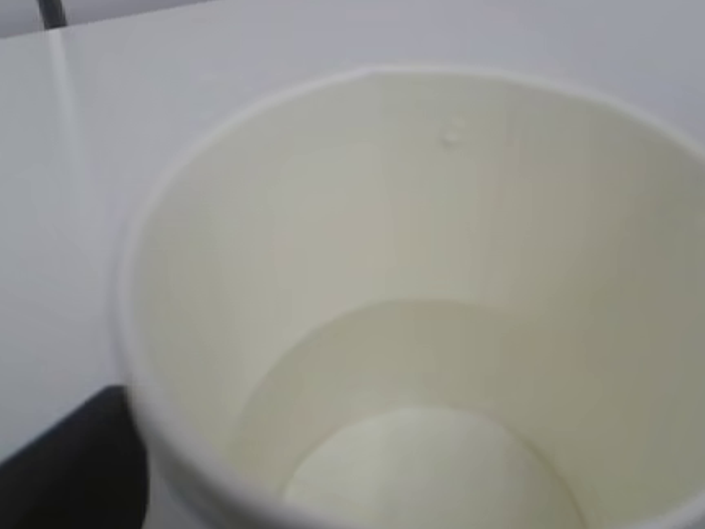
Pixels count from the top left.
distance from the spot at pixel x=397, y=377 to the spot at pixel x=472, y=457, in inches?

0.9

Say the depth of the spot at pixel x=642, y=87. I need it in inches.

10.5

How far back from the lens is the spot at pixel x=403, y=20, in inches?

12.0

hey which is further back, the spot at pixel x=33, y=172 or the spot at pixel x=121, y=482

spot at pixel x=33, y=172

Distance of the spot at pixel x=33, y=172 relative to the spot at pixel x=642, y=87, in inches?

7.7

depth of the spot at pixel x=482, y=484
I need it in inches.

6.3

Between the spot at pixel x=121, y=482 and the spot at pixel x=482, y=484, what's the distance, in inches?

2.9

